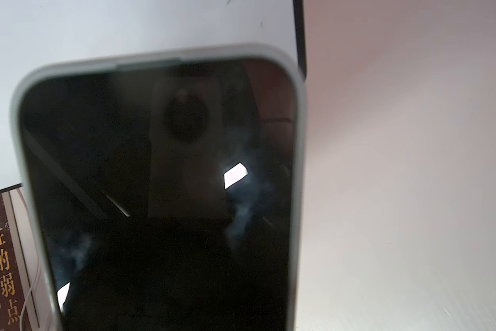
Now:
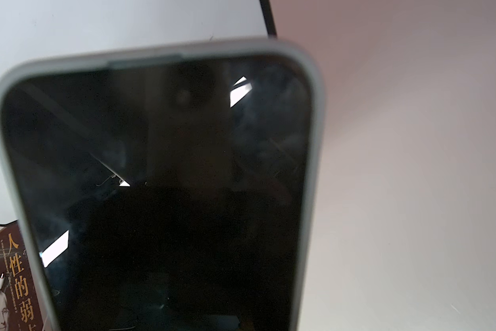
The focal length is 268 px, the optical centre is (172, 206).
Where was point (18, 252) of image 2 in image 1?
[0, 225]
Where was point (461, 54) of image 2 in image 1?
[487, 49]
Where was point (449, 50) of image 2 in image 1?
[476, 44]
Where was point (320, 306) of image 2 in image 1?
[312, 301]
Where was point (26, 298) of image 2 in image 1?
[7, 272]
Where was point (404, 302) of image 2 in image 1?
[397, 303]
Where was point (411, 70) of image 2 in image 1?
[433, 63]
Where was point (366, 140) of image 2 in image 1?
[377, 134]
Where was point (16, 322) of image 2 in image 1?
out of view
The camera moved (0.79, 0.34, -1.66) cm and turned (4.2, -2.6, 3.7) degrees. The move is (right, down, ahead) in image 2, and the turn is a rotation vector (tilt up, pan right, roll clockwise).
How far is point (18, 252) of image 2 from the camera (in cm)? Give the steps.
Match in image 1: (0, 225)
Lens distortion: small
Corrected for the turn = (0, 225) rotated by (-4.2, 2.6, -3.7) degrees = (17, 255)
Parallax in y = 255 - 252 = 3 px, too small to triangulate
Depth ≈ 44.0 cm
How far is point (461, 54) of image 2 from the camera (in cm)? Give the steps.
Match in image 1: (487, 49)
Lens distortion: small, but non-square pixels can throw off triangulation
Depth ≈ 22.1 cm
